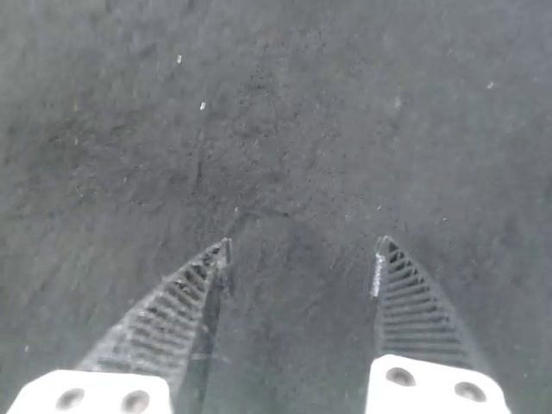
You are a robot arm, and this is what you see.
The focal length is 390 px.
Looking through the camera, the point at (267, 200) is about 0.163 m away.
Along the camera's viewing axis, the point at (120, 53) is 0.171 m out.
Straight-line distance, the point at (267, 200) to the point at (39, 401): 0.108 m.
